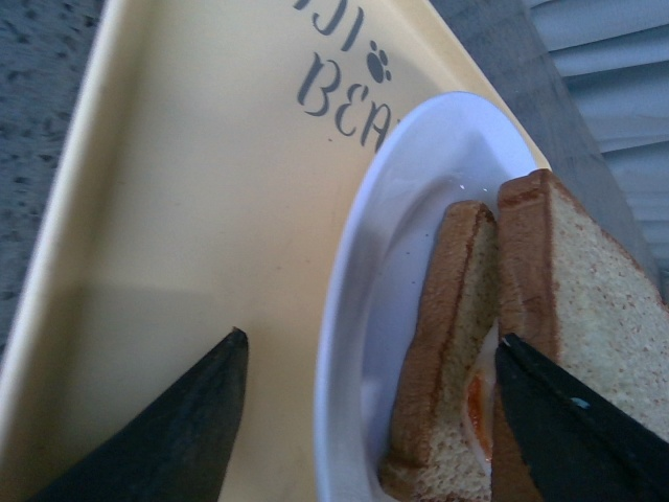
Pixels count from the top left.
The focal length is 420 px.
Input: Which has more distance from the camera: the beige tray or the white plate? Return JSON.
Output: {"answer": "white plate"}
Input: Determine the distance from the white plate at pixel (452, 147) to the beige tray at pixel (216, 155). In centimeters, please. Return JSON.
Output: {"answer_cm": 9}
